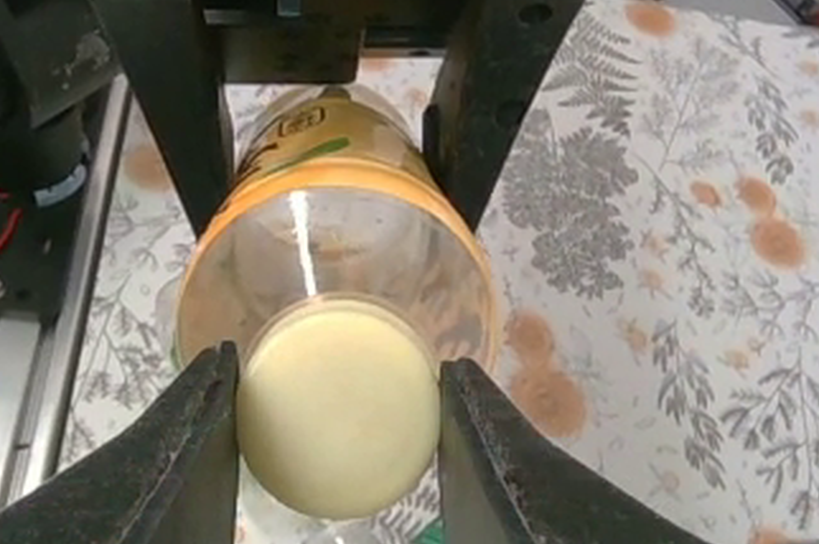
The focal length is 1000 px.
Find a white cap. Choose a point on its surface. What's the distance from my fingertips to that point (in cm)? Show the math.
Where the fingertips would meet: at (341, 379), depth: about 14.9 cm
White cap: at (339, 380), depth: about 13.9 cm
Forward = object depth - fingertip depth = 13.9 - 14.9 = -1.0 cm
Right of the fingertips: about 0.0 cm
Down from the fingertips: about -0.1 cm
Total distance = sqrt(forward^2 + right^2 + down^2) = sqrt((-1.0)^2 + 0.0^2 + (-0.1)^2) = 1.0 cm
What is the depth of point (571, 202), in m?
0.651
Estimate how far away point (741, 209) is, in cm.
67.5
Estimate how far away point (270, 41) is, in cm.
24.9
